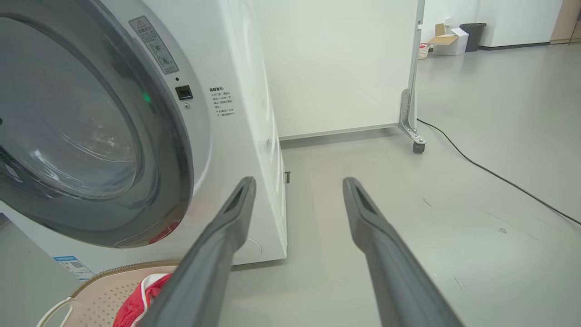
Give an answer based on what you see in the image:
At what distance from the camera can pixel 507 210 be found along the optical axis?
24.57 inches

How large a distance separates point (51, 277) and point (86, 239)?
45.8 centimetres

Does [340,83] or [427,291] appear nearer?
[427,291]

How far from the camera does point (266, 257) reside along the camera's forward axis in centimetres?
57.9

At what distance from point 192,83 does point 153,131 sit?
0.339 ft

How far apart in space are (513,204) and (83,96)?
3.534 ft

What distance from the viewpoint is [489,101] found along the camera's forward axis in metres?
1.281

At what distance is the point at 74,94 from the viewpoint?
1.153 ft

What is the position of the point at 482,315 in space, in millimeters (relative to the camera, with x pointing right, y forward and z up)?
(387, 427, -272)

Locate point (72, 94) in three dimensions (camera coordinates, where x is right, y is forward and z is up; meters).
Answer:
(-0.364, 0.352, 0.145)

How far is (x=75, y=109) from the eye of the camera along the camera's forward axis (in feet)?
1.207

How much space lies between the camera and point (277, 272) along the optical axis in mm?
586

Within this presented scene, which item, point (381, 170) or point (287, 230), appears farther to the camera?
point (381, 170)

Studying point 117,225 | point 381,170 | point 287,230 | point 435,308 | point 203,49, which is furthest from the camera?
point 381,170

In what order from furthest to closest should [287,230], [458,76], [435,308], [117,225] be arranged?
1. [458,76]
2. [287,230]
3. [117,225]
4. [435,308]

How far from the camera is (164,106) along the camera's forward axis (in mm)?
270

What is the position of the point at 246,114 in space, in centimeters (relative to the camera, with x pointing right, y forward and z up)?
(-7.2, 35.8, 10.9)

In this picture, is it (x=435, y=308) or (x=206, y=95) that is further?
(x=206, y=95)

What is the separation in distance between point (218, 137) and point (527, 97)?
5.995 ft

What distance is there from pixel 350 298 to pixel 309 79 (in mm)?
801

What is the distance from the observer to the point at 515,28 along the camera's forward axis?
2221 millimetres

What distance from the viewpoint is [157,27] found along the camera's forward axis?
0.297 m

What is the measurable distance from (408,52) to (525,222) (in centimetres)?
69.9
